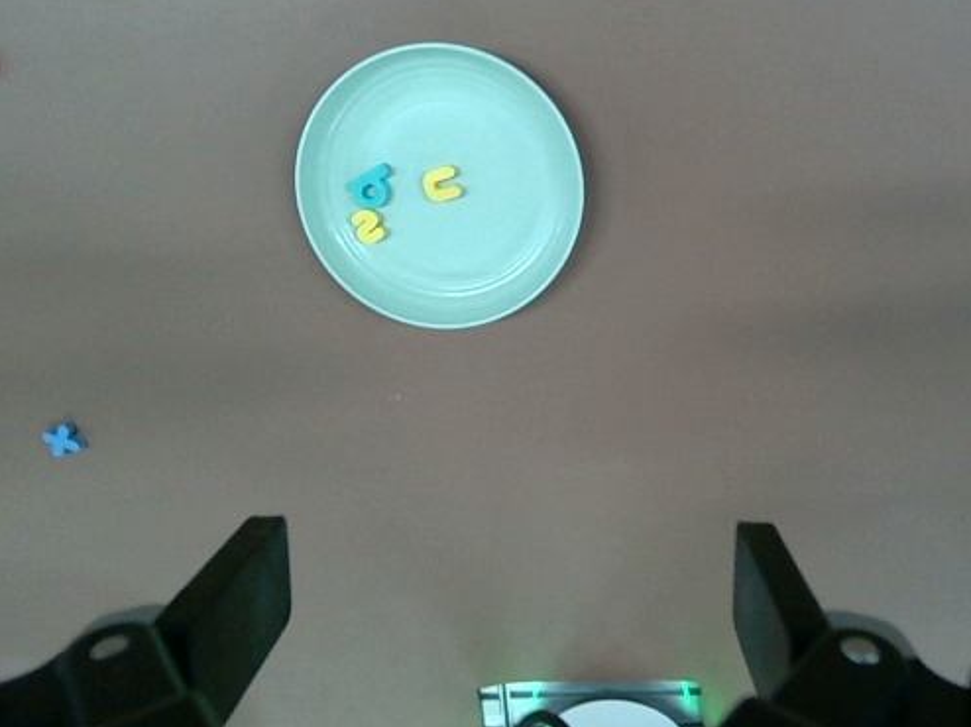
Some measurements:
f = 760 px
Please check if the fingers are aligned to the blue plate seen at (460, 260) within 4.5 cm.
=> no
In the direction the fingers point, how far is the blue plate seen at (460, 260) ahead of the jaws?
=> about 15.6 in
